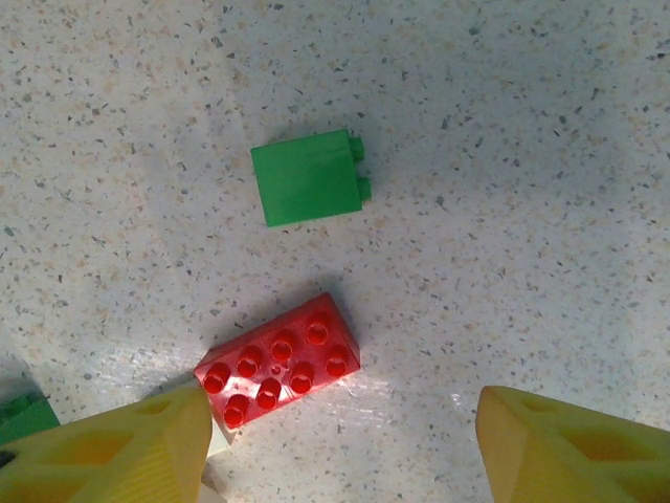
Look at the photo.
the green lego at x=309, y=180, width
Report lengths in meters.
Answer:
Just about 0.038 meters.
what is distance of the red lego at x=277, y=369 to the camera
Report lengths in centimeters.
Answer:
16.8 centimeters, roughly.
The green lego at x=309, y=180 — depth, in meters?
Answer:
I'd estimate 0.158 meters.
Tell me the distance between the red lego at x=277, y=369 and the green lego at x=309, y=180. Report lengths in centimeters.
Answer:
7.7 centimeters or so.
